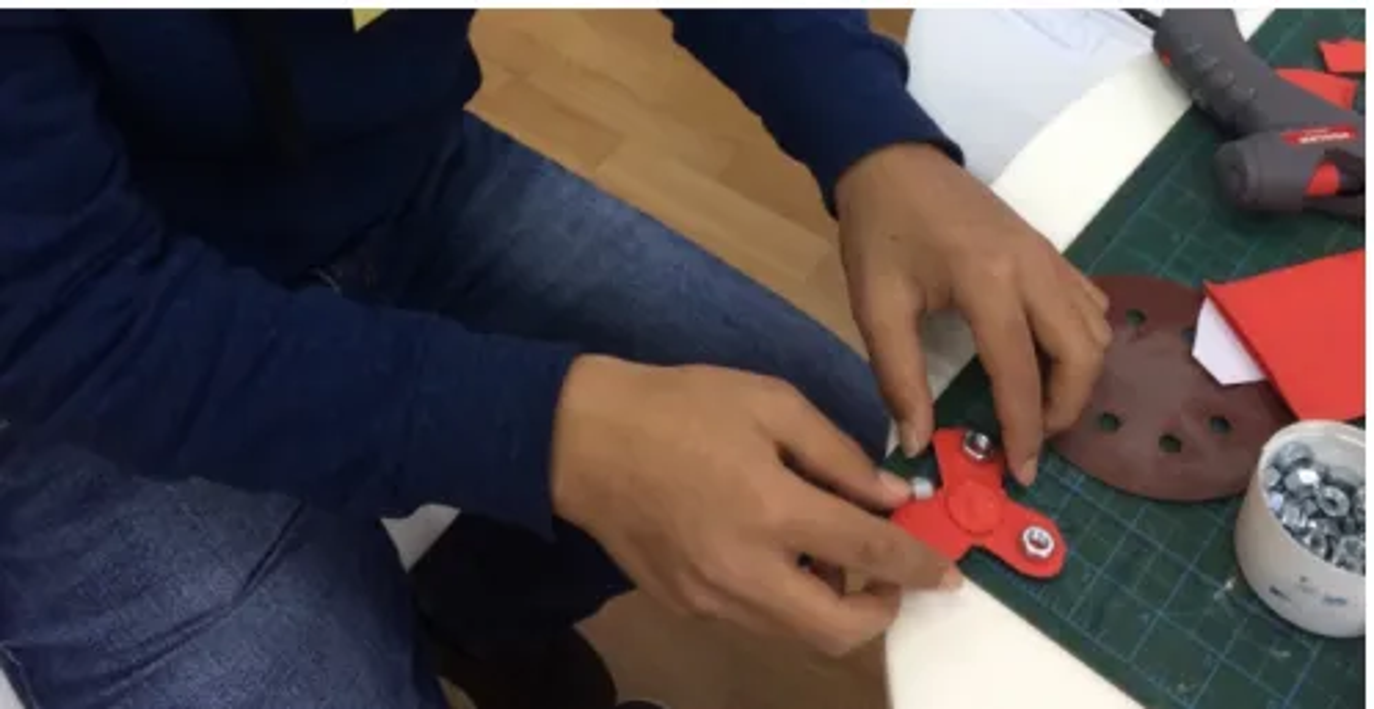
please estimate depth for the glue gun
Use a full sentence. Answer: In camera coordinates, the glue gun has a depth of 113.5 cm.
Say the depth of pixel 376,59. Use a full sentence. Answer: The z-distance from the camera to pixel 376,59 is 114.4 cm.
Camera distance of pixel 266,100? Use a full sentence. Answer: The camera is separated from pixel 266,100 by 111.0 cm.
